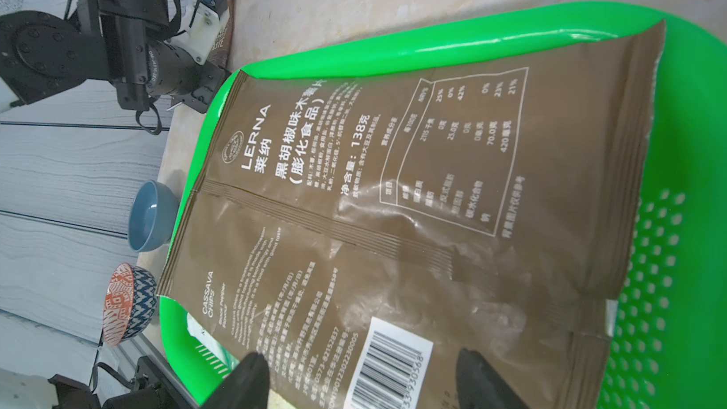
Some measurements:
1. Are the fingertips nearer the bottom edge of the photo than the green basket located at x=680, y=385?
No.
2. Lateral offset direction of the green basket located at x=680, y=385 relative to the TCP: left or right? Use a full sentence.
The green basket located at x=680, y=385 is positioned to the gripper's right.
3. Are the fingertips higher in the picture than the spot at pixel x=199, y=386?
Yes.
